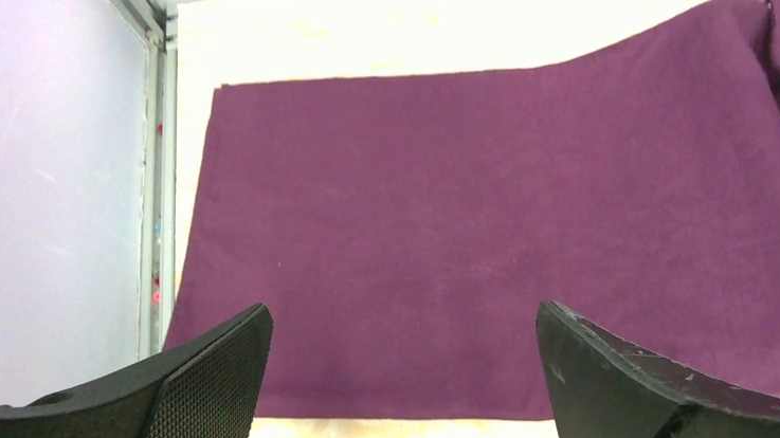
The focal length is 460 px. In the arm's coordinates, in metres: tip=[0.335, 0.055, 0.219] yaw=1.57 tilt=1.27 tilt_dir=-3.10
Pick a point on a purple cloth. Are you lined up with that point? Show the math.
Purple cloth: at (612, 182)
Going straight down, the gripper lands at: (436, 387)
Offset right in the picture ≈ 0.139 m
Offset up in the picture ≈ 0.146 m
Picture right, in the arm's axes = (cos(yaw), sin(yaw)) = (cos(1.57), sin(1.57)) = (0.001, 1.000)
Picture up, in the arm's axes = (-sin(yaw), cos(yaw)) = (-1.000, 0.001)
Move = offset right × picture right + offset up × picture up = 0.139 × (0.001, 1.000) + 0.146 × (-1.000, 0.001) = (-0.146, 0.139) m
Target = tip + move = (0.335, 0.055) + (-0.146, 0.139) = (0.189, 0.194) m
Distance to move = √((-0.146)² + 0.139²) = 0.202 m
Lined up (within 0.02 m)? 0.202 ≥ 0.02, so no
